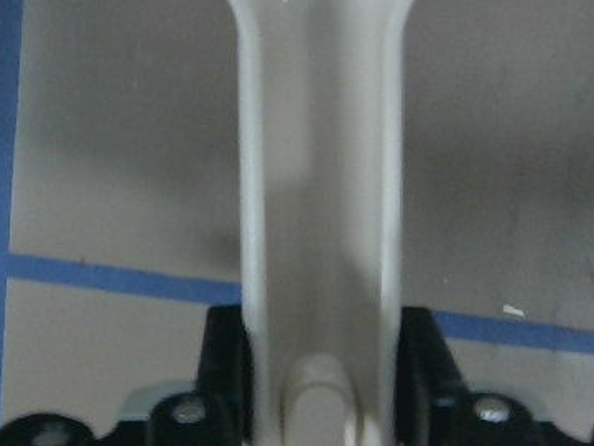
From where the picture was taken, the spot at pixel <459, 203> is about 284 millimeters away.
Of the spot at pixel <341, 216> and the spot at pixel <139, 341>, nearest the camera position is the spot at pixel <341, 216>.
Going straight from the spot at pixel <97, 167> to the spot at pixel <139, 341> covers 69 millimeters.
The estimated depth of the spot at pixel <119, 107> from the camera is 282 millimeters.
Looking through the camera, the spot at pixel <445, 418> is about 119 millimeters away.
The range from the camera to the spot at pixel <97, 167> is 286 millimeters.
